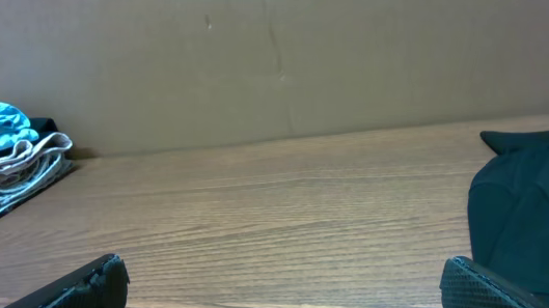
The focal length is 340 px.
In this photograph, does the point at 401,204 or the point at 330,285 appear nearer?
the point at 330,285

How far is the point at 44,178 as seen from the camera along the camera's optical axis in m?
0.652

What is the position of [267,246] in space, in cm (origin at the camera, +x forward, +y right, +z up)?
(39.0, -0.8, -10.6)

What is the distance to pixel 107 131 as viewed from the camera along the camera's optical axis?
71.7 centimetres

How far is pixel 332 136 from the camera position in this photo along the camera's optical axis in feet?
2.054

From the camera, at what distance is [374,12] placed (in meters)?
0.509

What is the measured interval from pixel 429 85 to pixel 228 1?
357 mm

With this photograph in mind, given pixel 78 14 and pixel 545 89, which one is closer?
pixel 545 89

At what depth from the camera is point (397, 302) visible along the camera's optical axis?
11.40 inches

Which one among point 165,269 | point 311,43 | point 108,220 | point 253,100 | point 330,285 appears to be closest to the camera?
point 330,285

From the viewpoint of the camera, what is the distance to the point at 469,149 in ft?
1.603

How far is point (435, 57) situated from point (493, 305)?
53.9 cm

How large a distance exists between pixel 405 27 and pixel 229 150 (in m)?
0.375

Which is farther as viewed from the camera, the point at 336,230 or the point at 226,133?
the point at 226,133

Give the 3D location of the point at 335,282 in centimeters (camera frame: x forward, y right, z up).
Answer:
(32.2, 5.9, -12.3)

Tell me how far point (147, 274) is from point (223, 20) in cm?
39.6

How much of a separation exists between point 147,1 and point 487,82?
0.573m

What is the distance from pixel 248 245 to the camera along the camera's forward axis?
1.298ft

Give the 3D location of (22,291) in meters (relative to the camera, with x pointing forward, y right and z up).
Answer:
(0.400, -0.295, -0.161)

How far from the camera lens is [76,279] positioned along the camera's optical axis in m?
0.076

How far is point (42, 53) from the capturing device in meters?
0.641

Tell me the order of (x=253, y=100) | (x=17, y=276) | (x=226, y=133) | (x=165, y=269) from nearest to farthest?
(x=165, y=269)
(x=17, y=276)
(x=253, y=100)
(x=226, y=133)

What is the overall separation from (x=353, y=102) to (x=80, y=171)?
569 mm
